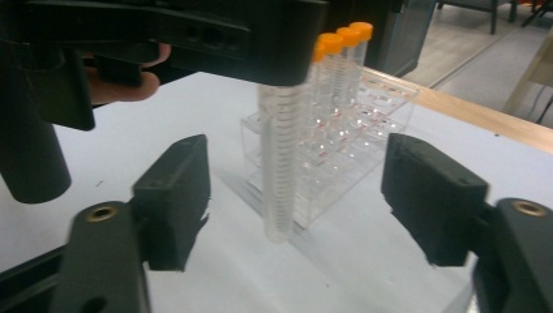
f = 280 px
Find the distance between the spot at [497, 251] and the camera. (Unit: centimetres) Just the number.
6.3

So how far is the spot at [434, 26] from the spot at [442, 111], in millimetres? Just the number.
3053

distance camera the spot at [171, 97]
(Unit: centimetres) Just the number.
40.7

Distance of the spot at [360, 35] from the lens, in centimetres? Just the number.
25.5

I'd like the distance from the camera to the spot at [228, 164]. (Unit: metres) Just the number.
0.299

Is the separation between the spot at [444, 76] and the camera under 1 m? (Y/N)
N

